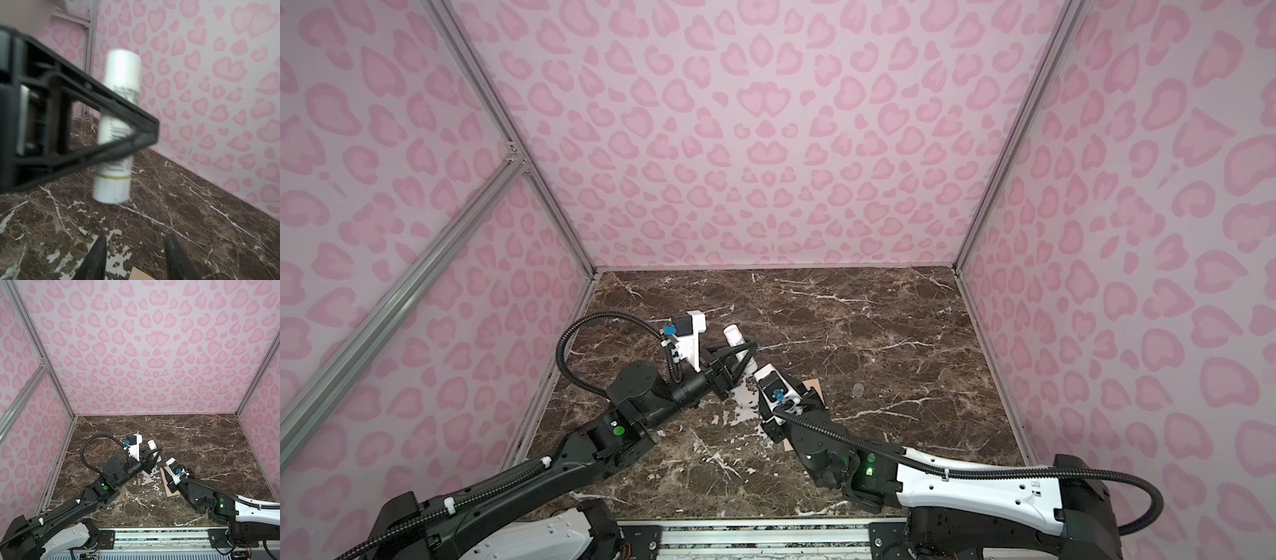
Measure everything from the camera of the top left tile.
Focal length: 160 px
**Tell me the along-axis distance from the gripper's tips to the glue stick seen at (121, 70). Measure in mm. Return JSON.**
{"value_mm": 43}

